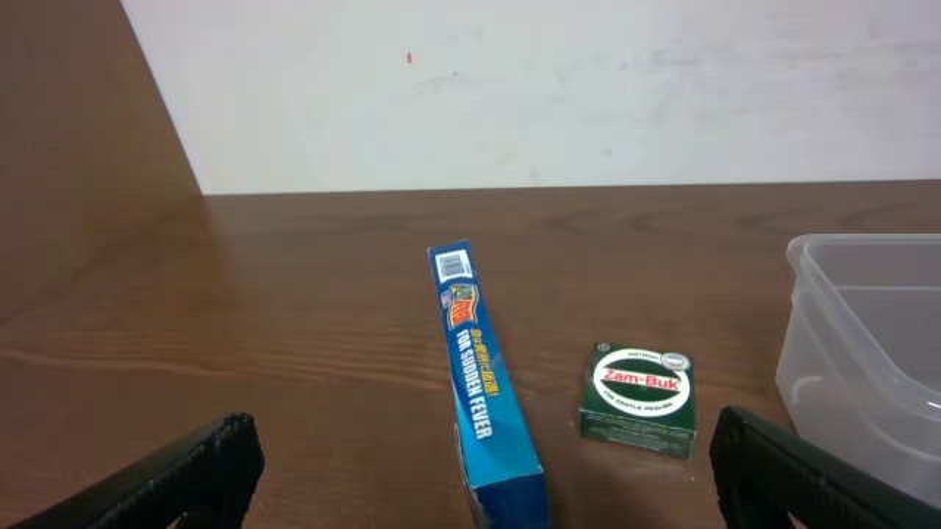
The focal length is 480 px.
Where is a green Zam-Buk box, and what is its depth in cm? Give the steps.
Pixel: (638, 404)
Opposite edges: (585, 390), (694, 407)
Size in pixels = sqrt((694 - 585)**2 + (407 - 390)**2) = 110 px
True size ~ 6.0 cm
Depth = focal length * true size / size in pixels = 480 * 6.0 / 110 = 26.2 cm
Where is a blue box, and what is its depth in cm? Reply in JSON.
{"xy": [505, 478], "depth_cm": 15.4}
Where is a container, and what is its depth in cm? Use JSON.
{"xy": [860, 354], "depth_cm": 19.5}
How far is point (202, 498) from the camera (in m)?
0.078
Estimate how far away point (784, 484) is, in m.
0.068
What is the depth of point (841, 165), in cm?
52.7
